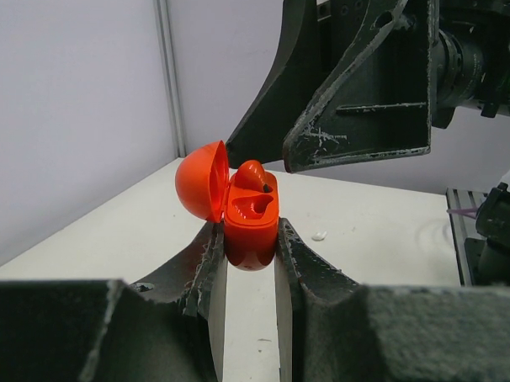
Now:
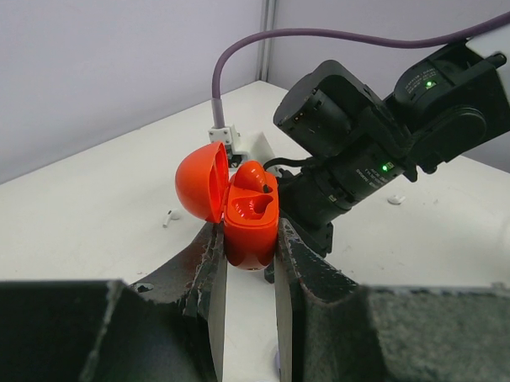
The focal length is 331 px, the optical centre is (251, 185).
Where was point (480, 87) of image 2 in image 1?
moved
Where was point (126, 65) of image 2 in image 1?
[40, 170]
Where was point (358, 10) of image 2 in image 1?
[249, 83]
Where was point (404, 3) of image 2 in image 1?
hidden
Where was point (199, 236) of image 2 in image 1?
on the gripper
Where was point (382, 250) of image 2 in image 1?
hidden
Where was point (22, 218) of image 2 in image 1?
out of view
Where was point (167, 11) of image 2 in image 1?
[74, 114]
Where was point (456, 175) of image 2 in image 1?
[367, 202]
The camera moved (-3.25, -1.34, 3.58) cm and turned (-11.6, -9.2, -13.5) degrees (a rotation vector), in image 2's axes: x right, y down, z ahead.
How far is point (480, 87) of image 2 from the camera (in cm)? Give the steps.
Same point in image 1: it moved, so can't triangulate
Estimated depth: about 23.0 cm
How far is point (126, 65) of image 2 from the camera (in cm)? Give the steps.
Same point in image 1: (40, 170)
Lens distortion: small
Without the rotation = (40, 170) rotated by (11.6, 9.2, 13.5) degrees = (117, 64)
Shift in x = 117 - 126 = -9 px, too small to triangulate
Estimated depth: about 61.0 cm
